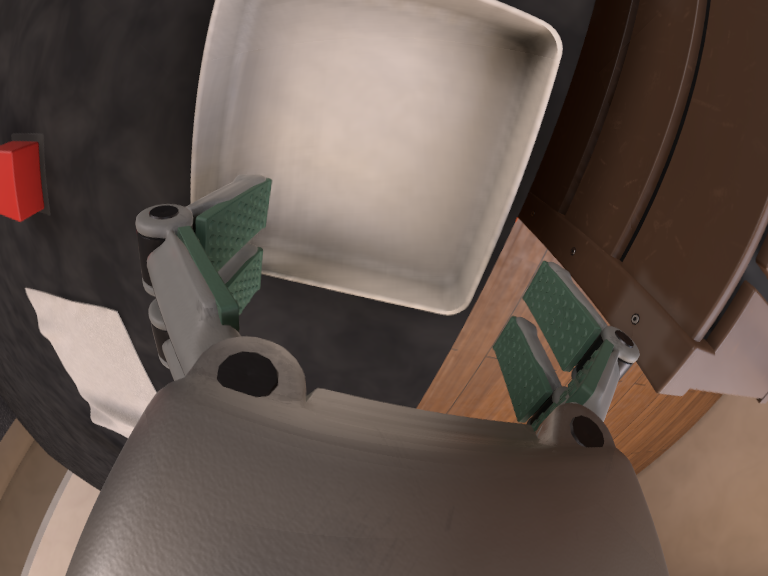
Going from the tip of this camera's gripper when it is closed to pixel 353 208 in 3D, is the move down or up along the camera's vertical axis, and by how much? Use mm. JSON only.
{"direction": "up", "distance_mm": 30}

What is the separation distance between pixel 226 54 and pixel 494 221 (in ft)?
0.43

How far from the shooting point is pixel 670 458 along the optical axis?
185.3 centimetres

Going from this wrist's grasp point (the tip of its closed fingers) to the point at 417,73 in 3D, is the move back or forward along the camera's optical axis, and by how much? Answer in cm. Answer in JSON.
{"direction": "back", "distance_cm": 1.9}

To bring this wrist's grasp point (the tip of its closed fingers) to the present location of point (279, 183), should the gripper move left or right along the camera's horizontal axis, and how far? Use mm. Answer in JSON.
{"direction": "left", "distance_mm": 54}

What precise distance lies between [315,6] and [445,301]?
14.5 cm

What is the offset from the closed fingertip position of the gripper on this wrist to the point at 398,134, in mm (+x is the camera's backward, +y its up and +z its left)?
(5, 59, -1)

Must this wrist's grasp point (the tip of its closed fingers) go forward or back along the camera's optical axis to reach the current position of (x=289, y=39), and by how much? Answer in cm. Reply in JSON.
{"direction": "back", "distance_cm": 2.7}

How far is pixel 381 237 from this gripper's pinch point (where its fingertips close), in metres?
0.03

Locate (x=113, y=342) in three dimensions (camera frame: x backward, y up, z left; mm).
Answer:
(-207, -48, 239)

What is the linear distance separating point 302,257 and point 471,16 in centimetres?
13.2

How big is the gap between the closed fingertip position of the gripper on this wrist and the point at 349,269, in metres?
0.03

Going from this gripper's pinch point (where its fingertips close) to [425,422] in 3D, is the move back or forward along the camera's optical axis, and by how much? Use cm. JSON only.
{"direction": "back", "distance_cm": 8.5}

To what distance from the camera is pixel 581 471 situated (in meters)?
0.04

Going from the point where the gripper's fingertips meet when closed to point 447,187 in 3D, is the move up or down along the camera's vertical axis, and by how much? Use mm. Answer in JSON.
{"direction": "up", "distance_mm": 39}

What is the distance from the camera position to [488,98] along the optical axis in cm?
11.3

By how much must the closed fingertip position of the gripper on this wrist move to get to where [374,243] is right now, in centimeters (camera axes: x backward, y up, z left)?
(-2.2, 1.5, 1.0)

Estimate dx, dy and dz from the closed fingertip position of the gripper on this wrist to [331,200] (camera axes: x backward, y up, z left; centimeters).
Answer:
(-1.2, 3.4, 3.0)

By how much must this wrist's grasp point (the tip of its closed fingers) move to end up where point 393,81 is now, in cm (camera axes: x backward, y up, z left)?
(1.7, 7.8, 0.2)

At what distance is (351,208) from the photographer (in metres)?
0.14
